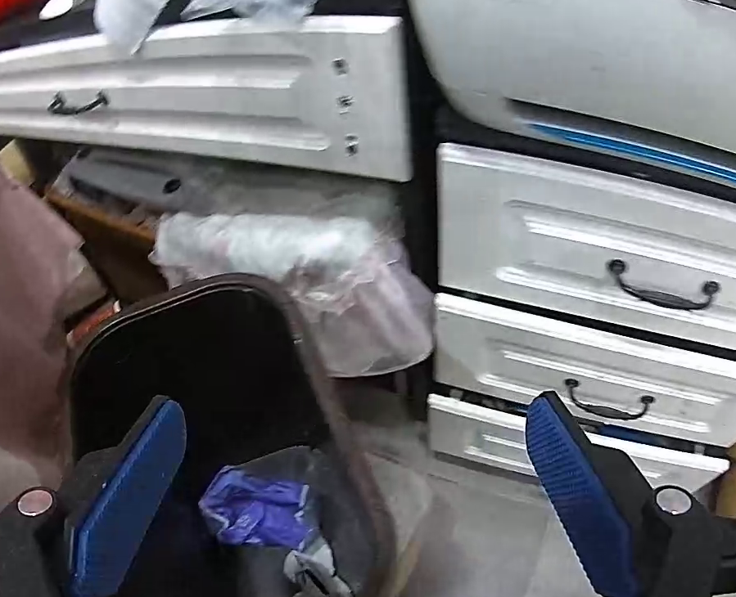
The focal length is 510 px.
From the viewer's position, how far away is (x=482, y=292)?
502mm

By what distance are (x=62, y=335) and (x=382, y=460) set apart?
39.8 cm

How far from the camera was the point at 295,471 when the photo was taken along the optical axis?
585 millimetres

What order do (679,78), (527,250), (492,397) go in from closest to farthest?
1. (679,78)
2. (527,250)
3. (492,397)

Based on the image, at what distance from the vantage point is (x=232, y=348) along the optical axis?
17.99 inches

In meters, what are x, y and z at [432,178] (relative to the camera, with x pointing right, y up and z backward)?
(0.059, 0.109, -0.448)

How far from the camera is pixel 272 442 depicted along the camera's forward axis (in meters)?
0.589

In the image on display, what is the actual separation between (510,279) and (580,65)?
0.801 feet

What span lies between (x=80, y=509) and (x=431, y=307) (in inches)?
18.82

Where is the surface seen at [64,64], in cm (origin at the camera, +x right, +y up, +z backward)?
(-35.1, 26.5, -45.6)

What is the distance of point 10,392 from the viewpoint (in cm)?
29.0

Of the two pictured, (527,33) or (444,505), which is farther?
(444,505)

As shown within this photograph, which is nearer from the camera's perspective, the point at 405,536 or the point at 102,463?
the point at 102,463

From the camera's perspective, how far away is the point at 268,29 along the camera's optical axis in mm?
345

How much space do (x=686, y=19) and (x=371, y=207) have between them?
359 mm

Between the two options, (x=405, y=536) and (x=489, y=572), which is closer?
(x=405, y=536)

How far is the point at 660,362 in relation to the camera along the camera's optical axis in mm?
448

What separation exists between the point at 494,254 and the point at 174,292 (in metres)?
0.290

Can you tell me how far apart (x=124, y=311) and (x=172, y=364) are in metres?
0.073

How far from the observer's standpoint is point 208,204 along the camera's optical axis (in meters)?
0.639

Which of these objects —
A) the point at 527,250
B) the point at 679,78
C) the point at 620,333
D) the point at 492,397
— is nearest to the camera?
the point at 679,78

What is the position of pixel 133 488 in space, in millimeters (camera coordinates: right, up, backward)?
(-44, -36, -82)

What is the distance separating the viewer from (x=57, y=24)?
1.420 feet
